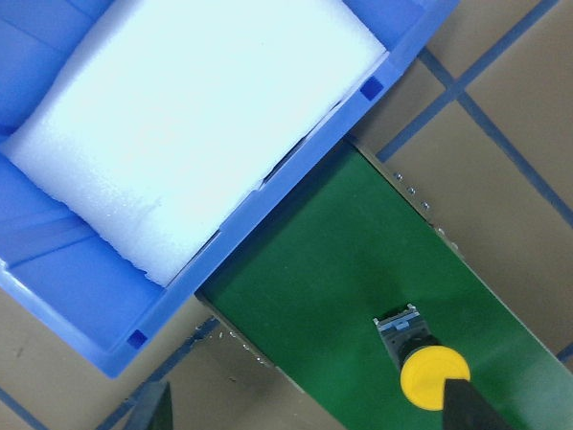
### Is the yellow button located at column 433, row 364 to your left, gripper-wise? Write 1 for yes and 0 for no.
0

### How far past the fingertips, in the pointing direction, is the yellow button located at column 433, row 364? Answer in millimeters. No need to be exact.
around 71 millimeters

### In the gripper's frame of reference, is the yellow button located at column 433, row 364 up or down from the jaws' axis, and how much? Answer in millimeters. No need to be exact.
20 millimeters down

